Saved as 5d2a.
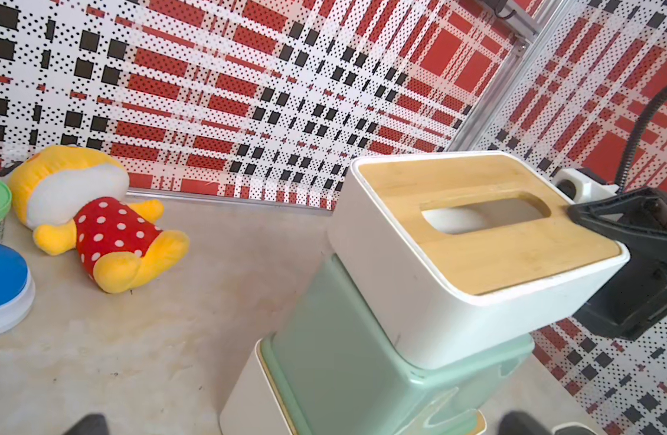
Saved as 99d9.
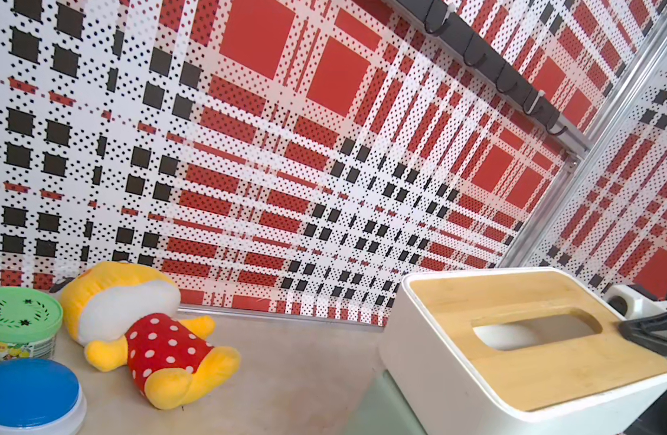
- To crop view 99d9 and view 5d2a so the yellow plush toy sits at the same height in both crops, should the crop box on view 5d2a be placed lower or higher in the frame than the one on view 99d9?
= higher
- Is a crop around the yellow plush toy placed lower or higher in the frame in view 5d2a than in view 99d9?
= higher
